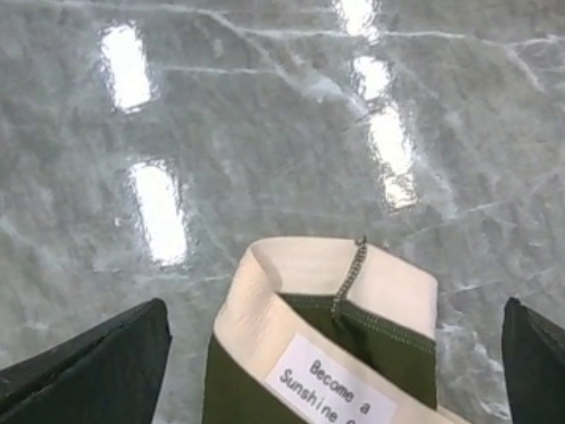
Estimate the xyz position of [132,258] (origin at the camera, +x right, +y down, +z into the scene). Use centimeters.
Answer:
(-7.3, 2.3, 31.7)

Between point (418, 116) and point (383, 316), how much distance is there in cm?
10.0

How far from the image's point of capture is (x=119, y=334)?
0.405 ft

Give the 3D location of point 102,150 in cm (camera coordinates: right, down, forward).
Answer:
(-8.9, -3.0, 32.3)

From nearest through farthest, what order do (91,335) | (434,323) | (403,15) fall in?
(91,335), (434,323), (403,15)

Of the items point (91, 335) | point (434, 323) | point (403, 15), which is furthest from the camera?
point (403, 15)

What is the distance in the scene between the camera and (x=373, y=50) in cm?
31.1

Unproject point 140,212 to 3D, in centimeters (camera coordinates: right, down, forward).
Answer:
(-6.9, 0.0, 31.8)

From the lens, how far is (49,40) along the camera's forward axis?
33.0cm

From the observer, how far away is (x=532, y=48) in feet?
0.991

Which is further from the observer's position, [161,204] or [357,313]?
[161,204]

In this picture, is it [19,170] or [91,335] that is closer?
[91,335]

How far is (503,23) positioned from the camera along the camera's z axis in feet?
1.000

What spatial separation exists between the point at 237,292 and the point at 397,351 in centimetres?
7.9

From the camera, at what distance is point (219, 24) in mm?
321

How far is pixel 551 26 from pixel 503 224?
10.2 centimetres

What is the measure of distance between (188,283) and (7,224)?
9.5cm

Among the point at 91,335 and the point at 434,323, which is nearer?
the point at 91,335

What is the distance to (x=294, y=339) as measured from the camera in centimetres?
29.0

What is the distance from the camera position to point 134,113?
0.323m

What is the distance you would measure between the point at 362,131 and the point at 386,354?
10.9 centimetres

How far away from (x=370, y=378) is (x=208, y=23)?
19.1cm

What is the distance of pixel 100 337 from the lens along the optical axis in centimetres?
12.2
